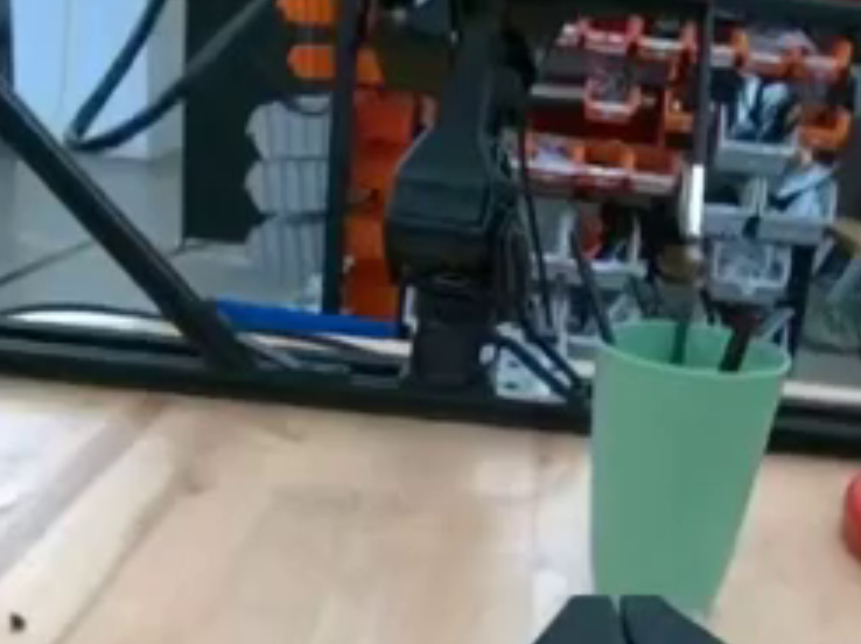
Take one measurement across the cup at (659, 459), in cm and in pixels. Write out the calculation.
Physical size ≈ 7.2 cm
Endpoints: (592, 439), (749, 486)
Size in pixels = √((749 - 592)² + (486 - 439)²) = 164 px
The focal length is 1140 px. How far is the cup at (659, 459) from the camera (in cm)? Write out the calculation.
Depth = focal length × physical size / size in pixels = 1140 × 7.2 / 164 = 50.0 cm
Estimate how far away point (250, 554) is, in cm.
54.6
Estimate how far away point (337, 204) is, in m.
2.613
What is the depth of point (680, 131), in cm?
226.4
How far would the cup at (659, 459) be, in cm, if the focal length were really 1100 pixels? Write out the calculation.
Depth = focal length × physical size / size in pixels = 1100 × 7.2 / 164 = 48.3 cm
